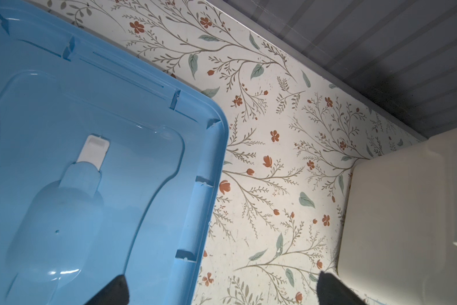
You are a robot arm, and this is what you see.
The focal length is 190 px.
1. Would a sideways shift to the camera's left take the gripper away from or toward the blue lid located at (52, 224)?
toward
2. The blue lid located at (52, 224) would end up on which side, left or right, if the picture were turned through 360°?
left
